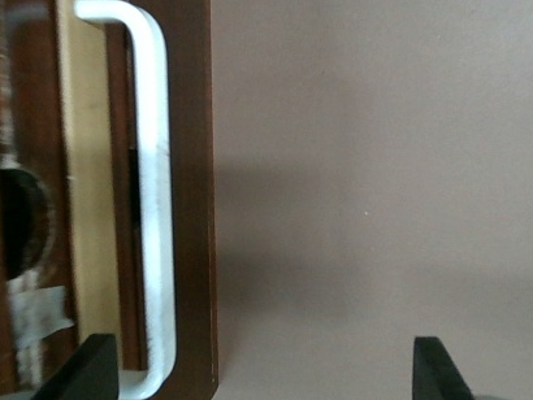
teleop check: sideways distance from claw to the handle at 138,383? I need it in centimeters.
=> 5.8 cm left
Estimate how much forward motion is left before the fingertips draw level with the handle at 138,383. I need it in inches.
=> approx. 1.9 in
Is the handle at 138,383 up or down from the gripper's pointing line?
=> down
